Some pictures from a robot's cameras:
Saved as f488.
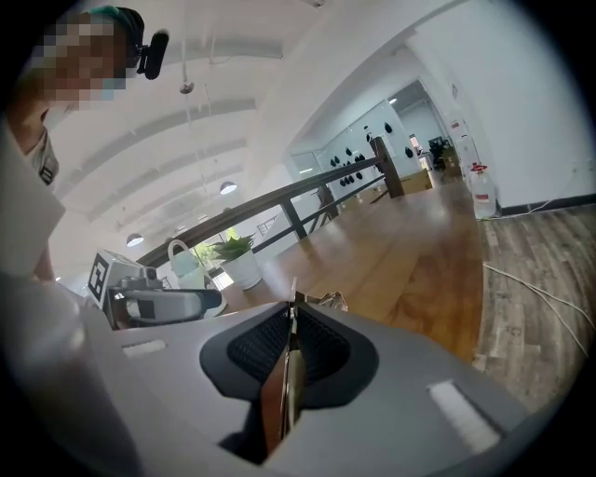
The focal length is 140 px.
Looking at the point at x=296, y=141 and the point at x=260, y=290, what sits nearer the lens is the point at x=260, y=290.
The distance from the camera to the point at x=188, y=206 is 4.86 metres.
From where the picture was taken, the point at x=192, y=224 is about 5.69 metres away.
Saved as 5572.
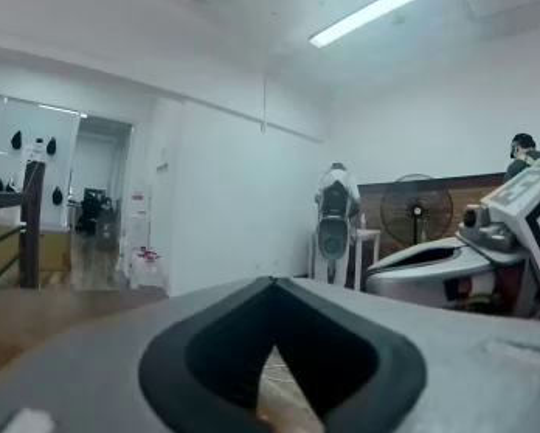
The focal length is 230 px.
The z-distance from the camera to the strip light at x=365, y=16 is 1.57 metres.
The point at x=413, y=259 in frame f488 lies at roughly 0.18 metres from the camera.
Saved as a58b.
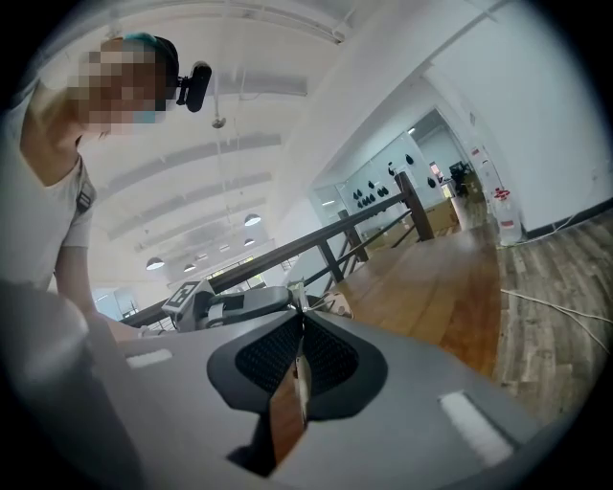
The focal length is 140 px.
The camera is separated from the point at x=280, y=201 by 4.97 metres.
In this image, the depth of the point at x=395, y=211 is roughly 3.51 metres.
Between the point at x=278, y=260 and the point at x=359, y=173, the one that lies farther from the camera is the point at x=359, y=173.
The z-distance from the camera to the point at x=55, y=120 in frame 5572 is 2.57 metres.
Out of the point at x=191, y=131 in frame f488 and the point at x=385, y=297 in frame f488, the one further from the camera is the point at x=191, y=131 in frame f488.
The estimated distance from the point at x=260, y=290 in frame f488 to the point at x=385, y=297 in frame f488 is 0.29 metres.
